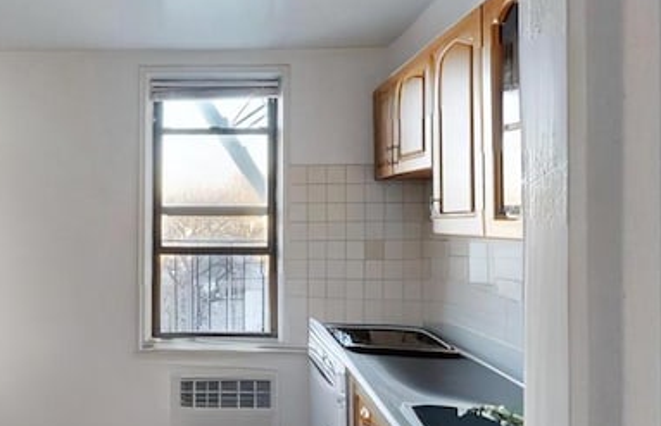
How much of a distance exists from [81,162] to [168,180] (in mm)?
508

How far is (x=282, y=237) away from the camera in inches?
128

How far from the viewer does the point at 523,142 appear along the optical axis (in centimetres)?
48

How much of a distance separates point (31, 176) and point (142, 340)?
117 cm

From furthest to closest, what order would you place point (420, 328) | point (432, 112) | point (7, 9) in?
point (420, 328)
point (7, 9)
point (432, 112)

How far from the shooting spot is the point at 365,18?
2.78m

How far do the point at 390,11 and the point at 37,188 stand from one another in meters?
2.26

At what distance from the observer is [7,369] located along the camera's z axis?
3.20 metres

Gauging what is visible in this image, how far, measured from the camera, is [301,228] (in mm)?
3231

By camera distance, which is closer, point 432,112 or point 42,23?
point 432,112

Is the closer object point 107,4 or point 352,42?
point 107,4

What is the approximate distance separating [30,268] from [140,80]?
1294 millimetres

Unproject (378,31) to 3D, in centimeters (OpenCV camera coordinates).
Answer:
(26, -99, 299)

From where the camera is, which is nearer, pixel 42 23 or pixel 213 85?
pixel 42 23

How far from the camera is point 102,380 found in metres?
3.22

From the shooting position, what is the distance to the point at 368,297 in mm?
3214

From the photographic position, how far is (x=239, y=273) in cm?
340

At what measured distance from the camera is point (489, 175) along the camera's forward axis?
166 cm

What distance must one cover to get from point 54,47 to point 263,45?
4.00ft

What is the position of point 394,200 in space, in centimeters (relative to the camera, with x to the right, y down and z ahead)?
(37, -7, 323)

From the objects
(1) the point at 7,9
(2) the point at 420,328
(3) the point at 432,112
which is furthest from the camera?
(2) the point at 420,328

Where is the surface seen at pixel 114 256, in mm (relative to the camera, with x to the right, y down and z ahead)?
(-1282, 254, 3224)

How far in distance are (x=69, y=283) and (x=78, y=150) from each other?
0.79 meters
